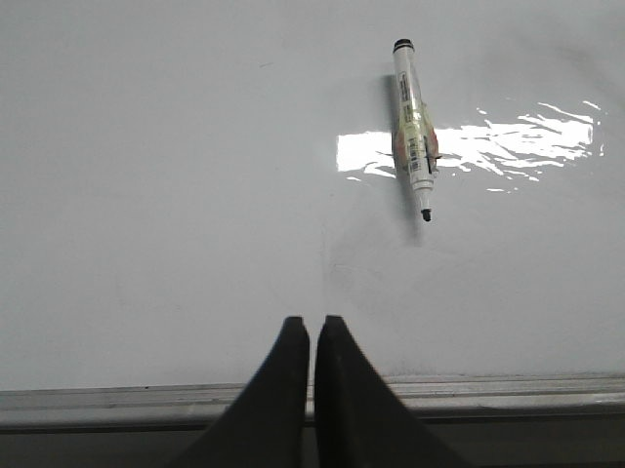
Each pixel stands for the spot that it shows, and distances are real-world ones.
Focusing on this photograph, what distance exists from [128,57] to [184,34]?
4.6cm

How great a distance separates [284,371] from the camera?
86mm

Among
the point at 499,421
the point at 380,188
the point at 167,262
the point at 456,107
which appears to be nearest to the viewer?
the point at 499,421

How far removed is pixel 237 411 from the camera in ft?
0.24

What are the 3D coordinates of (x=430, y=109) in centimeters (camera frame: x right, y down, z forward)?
(8.7, -7.8, 35.8)

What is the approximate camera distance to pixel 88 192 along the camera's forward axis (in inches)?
12.94

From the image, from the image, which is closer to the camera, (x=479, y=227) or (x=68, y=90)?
(x=479, y=227)

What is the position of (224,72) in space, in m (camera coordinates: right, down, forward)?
(-0.068, -0.108, 0.368)

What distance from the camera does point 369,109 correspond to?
1.173 feet

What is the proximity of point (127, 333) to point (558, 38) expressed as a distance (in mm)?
382

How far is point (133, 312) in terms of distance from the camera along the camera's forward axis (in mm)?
299

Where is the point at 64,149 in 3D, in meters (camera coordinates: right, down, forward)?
(-0.174, -0.046, 0.341)

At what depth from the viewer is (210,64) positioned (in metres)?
0.37

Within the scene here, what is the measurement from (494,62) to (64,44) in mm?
331

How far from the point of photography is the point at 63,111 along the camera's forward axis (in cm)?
35.2

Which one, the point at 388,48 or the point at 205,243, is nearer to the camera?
the point at 205,243

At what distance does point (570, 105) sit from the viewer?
36.0cm

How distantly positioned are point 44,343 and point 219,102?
0.20m

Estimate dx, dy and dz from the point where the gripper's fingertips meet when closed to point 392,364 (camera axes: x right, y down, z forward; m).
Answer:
(0.048, 0.057, 0.175)

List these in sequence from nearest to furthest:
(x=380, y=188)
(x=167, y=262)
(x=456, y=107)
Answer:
(x=167, y=262) → (x=380, y=188) → (x=456, y=107)

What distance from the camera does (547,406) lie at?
0.28 metres

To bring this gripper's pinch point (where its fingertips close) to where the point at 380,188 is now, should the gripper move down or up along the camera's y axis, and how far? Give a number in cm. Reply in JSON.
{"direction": "up", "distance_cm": 5.1}

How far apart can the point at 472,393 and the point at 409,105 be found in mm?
185

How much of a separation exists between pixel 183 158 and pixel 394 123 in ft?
0.51

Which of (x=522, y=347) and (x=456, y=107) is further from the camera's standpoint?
(x=456, y=107)

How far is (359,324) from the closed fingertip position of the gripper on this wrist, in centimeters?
18.8

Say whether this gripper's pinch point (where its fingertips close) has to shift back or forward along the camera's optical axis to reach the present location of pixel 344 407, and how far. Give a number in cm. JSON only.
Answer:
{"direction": "back", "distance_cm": 4.0}
